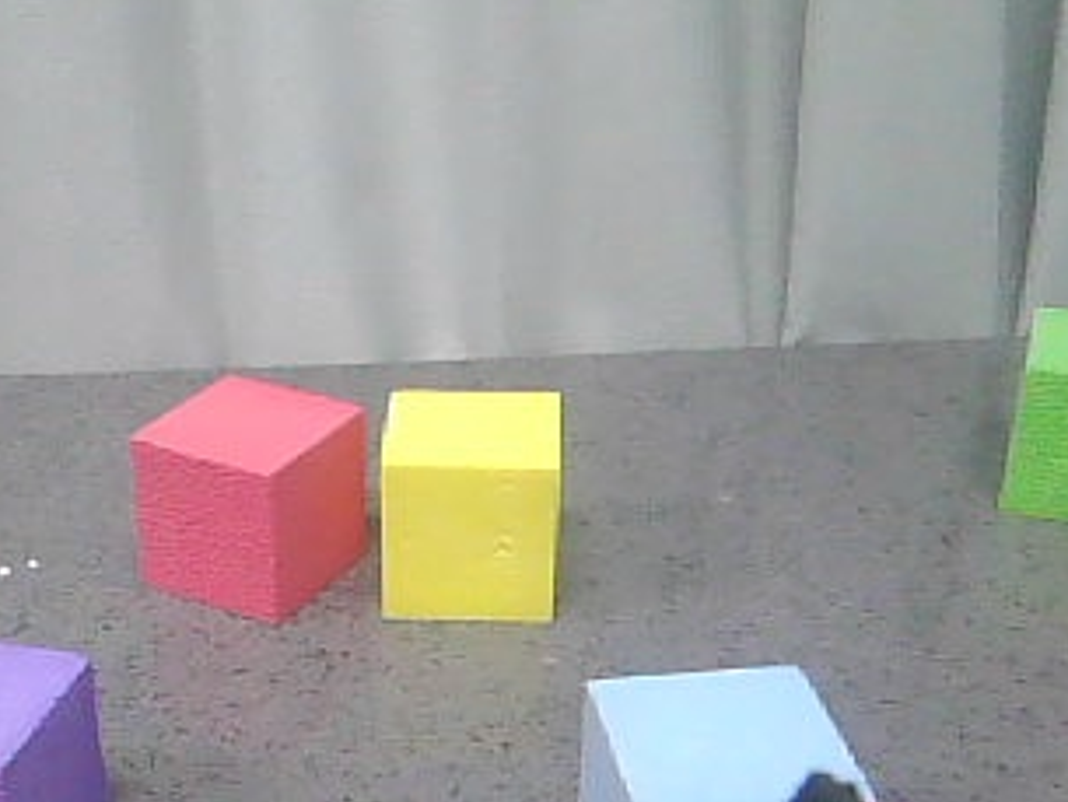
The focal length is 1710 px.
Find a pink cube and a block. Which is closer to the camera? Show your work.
Pink cube: pixel (257, 467), depth ≈ 57.6 cm
Block: pixel (691, 761), depth ≈ 43.2 cm
Depths: 43.2 < 57.6
Answer: block
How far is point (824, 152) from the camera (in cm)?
74.5
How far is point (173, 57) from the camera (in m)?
0.734
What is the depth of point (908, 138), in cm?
74.5
